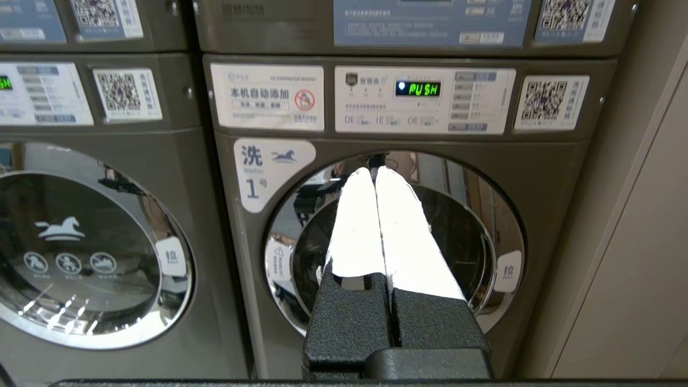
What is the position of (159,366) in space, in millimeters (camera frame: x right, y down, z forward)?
(-488, 451, 919)

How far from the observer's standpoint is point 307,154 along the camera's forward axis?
615 mm

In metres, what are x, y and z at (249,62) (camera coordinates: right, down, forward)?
(-0.151, -0.211, 0.554)

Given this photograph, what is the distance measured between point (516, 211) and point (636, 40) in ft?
1.105

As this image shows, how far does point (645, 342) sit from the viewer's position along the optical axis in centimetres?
77.6

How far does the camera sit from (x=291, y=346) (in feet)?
2.786

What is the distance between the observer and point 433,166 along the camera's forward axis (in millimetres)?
618

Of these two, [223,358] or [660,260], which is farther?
[223,358]

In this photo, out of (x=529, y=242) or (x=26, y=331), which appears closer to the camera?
(x=529, y=242)

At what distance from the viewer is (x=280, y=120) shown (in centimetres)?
59.1

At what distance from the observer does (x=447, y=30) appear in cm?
50.9

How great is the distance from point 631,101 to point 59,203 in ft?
3.579

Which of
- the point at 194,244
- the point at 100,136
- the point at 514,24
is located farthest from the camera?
the point at 194,244

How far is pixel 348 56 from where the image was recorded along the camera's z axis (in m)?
0.534

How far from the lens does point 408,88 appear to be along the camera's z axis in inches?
21.68

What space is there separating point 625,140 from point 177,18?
795 millimetres

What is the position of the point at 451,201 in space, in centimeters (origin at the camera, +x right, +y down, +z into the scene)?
(19.7, 1.1, 65.2)

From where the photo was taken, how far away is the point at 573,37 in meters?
0.515

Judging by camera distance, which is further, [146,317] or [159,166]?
[146,317]

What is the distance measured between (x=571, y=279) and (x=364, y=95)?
0.607 meters

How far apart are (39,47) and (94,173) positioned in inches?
8.88

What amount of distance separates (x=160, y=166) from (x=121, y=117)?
0.105m

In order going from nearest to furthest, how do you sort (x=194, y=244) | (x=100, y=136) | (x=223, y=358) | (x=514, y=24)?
(x=514, y=24) → (x=100, y=136) → (x=194, y=244) → (x=223, y=358)
